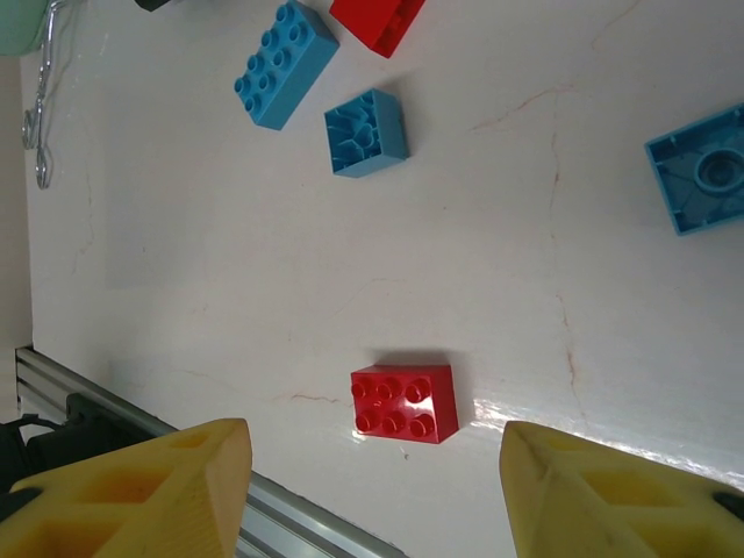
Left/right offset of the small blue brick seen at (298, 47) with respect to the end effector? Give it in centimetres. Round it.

left 4

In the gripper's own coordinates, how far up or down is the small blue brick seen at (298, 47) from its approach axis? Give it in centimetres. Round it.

up 7

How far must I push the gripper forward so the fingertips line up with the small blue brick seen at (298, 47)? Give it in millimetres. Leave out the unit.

200

